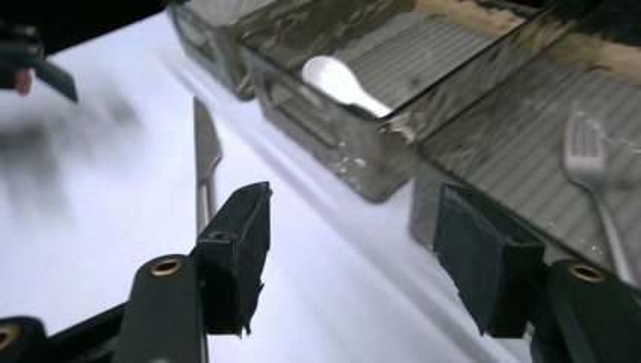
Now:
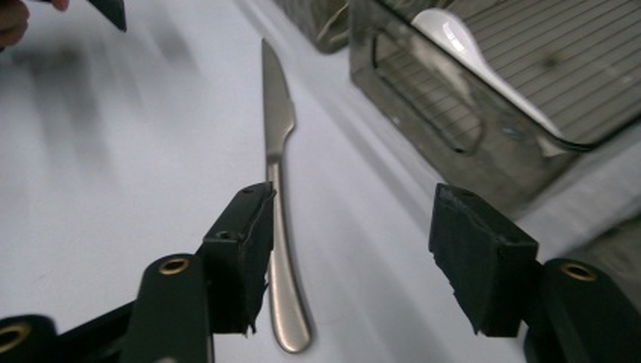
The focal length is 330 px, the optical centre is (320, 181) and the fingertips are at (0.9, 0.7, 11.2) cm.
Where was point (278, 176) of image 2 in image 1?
[206, 194]
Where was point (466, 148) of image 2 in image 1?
[334, 145]
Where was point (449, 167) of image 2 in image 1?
[333, 164]
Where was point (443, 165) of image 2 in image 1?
[331, 164]
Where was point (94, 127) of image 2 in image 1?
[54, 183]
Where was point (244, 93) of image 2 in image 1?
[180, 138]
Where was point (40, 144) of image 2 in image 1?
[7, 201]
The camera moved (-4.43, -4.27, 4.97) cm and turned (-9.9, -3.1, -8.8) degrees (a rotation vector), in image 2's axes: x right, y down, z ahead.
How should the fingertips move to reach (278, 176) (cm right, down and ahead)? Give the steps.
Same point in image 1: (206, 194)
Lens distortion: small
Without the rotation = (206, 194) rotated by (9.9, 3.1, 8.8) degrees = (228, 121)
Shift in y = 121 - 176 = -55 px
Pixels from centre = 121 - 181 = -60 px
Depth = (focal length * move down - pixels from centre * move ahead) / shift = (330 * (-4.27) - (-60) * 4.97) / (-55) = (-1409.1 - (-298.2)) / (-55) = -1110.9 / (-55) = 20.2 cm
Right of the camera = (x - centre x) * depth / focal length = (278 - 320) * 20.2 / 330 = -2.6 cm
Down from the camera = (y - centre y) * depth / focal length = (176 - 181) * 20.2 / 330 = -0.3 cm
Offset = (right, down, depth) - fingertips = (-2.6, -0.3, 20.2) - (0.9, 0.7, 11.2) = (-3.5, -1.0, 9.0) cm
Between the fingers? no
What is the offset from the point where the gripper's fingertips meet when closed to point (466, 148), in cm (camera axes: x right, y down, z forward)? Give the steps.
Same point in image 1: (334, 145)
Lens distortion: small
Without the rotation = (334, 145) rotated by (9.9, 3.1, 8.8) degrees = (363, 90)
Shift in x = 363 - 466 = -103 px
Pixels from centre = 363 - 320 = 43 px
Depth = (focal length * move right - pixels from centre * move ahead) / shift = (330 * (-4.43) - 43 * 4.97) / (-103) = (-1461.9 - 213.71) / (-103) = -1675.61 / (-103) = 16.3 cm
Right of the camera = (x - centre x) * depth / focal length = (466 - 320) * 16.3 / 330 = 7.2 cm
Down from the camera = (y - centre y) * depth / focal length = (148 - 181) * 16.3 / 330 = -1.6 cm
Offset = (right, down, depth) - fingertips = (7.2, -1.6, 16.3) - (0.9, 0.7, 11.2) = (6.3, -2.3, 5.1) cm
Between the fingers? no
